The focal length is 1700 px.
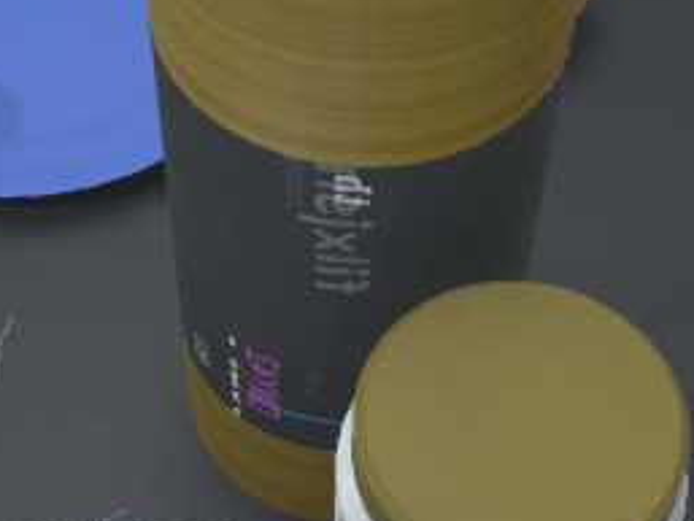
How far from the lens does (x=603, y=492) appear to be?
30.0cm

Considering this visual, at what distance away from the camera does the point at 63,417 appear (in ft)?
1.543

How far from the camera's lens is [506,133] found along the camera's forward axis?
13.11 inches

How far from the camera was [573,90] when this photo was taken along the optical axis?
1.772 ft

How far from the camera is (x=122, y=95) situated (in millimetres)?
530

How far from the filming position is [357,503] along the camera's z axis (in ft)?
1.042
